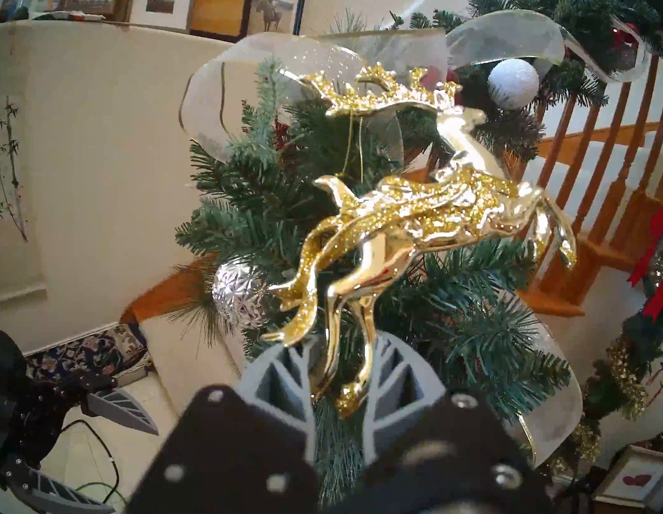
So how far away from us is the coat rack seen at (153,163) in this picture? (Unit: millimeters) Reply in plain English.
I don't see the coat rack anywhere in the frame.
Where in the image do you see the faceted silver ball, and how far from the camera (in millimeters)?
(239,293), 267 millimetres
Is point (184,445) or is the snowy white ball the farther one from the camera? Reply in plain English.
the snowy white ball
